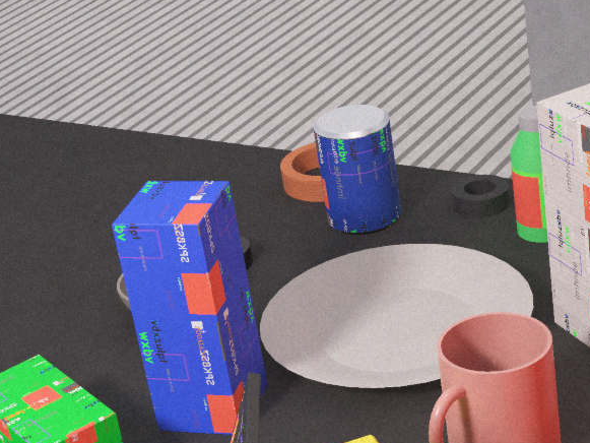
> Tell me whether the plate located at (x=385, y=312) is closer to the camera than the box located at (x=44, y=420).
No
> Tell me whether the can located at (x=357, y=169) is closer to the camera than the mug located at (x=498, y=400).
No
> Tell me whether the surface at (x=298, y=195) is closer to the camera than the surface at (x=564, y=358).
No
> Tell me whether the surface at (x=325, y=185) is closer to the camera than the surface at (x=561, y=244).
No
> Tell me whether the surface at (x=33, y=204) is closer to the camera than the surface at (x=433, y=253).
No
> Could you estimate how far the surface at (x=413, y=198) is from the camera? (in centimetres) Leave out the unit.
154
